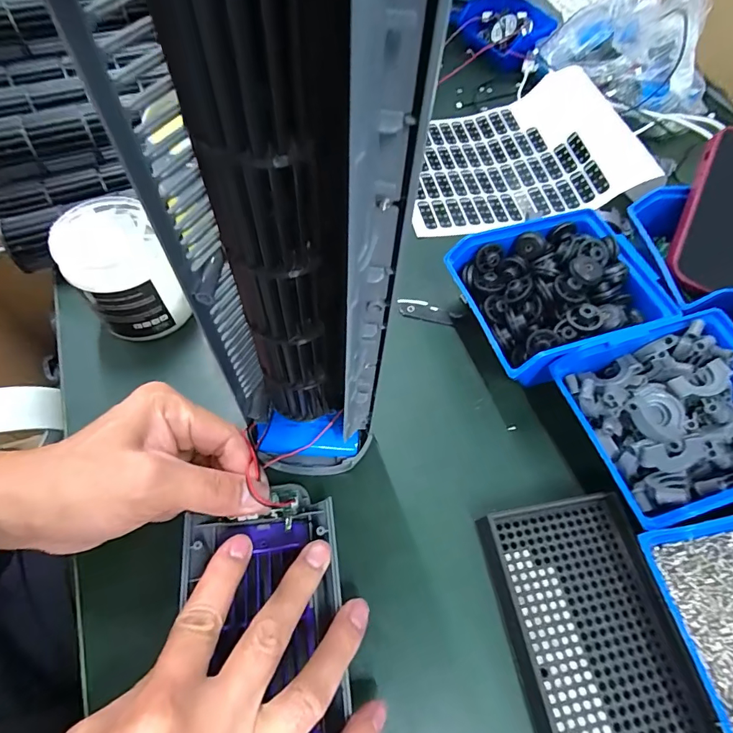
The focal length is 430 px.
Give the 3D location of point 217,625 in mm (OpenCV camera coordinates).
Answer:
(-74, 129, 216)

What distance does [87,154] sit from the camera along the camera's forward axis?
0.374 m

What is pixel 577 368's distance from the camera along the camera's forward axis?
1.000ft

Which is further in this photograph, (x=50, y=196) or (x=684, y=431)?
(x=50, y=196)

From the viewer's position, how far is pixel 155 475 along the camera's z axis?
0.698 feet

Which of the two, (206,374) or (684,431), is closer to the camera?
(684,431)

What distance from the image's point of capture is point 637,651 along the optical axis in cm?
24.7

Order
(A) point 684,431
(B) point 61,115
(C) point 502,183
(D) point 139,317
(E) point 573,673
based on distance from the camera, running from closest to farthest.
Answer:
(E) point 573,673, (A) point 684,431, (D) point 139,317, (B) point 61,115, (C) point 502,183

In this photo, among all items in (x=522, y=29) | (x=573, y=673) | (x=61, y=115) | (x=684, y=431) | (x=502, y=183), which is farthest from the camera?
(x=522, y=29)

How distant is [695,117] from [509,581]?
58.8 centimetres

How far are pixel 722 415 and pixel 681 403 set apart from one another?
2.3 centimetres

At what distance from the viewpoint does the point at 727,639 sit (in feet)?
0.810

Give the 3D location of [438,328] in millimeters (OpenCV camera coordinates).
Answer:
(61, -32, 368)

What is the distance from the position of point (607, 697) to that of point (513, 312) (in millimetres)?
238

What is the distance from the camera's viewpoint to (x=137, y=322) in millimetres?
325

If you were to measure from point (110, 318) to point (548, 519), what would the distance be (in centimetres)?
33.5

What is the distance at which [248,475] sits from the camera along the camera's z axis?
0.843 feet

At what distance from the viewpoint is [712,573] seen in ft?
0.863

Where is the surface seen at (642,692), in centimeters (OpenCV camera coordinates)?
(15.1, 17.8, 23.8)

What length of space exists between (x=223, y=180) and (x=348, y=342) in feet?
0.239

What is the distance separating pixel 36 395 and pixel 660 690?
529 millimetres

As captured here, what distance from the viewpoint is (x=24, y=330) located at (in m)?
0.969

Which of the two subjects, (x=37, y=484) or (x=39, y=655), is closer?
(x=37, y=484)
